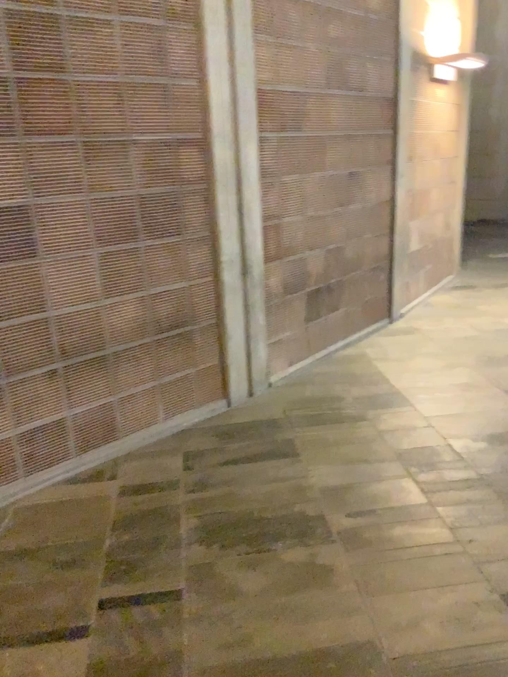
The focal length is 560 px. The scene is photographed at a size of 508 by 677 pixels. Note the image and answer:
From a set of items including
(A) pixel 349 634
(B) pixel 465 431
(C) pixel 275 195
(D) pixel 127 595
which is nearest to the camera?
(A) pixel 349 634

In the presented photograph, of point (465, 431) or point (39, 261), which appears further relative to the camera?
point (465, 431)

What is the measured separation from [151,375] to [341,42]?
2.46 meters

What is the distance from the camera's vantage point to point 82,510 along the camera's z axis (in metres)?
2.47

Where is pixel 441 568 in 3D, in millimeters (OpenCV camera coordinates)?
(682, 858, 2031)

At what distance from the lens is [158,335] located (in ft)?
9.87

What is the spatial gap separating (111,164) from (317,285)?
69.0 inches

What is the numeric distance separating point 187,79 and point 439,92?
10.1ft

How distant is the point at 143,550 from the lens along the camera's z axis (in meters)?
2.21

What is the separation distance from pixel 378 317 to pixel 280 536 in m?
2.81

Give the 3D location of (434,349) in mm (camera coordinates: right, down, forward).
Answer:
(1348, 134, 4188)

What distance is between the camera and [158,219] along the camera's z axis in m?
2.86

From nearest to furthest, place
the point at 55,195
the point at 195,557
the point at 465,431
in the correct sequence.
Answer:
the point at 195,557 → the point at 55,195 → the point at 465,431

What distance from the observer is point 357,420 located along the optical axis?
3186mm

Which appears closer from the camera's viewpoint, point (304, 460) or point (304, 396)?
point (304, 460)

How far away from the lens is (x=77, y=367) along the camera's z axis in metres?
2.72

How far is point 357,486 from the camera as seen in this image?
2.56 meters

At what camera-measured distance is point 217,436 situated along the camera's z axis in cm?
308

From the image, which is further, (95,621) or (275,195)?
(275,195)

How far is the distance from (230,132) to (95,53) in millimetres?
816

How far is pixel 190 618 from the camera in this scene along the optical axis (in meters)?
1.87

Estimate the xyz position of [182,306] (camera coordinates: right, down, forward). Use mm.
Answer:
(-384, -133, 3074)

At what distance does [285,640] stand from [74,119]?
221cm
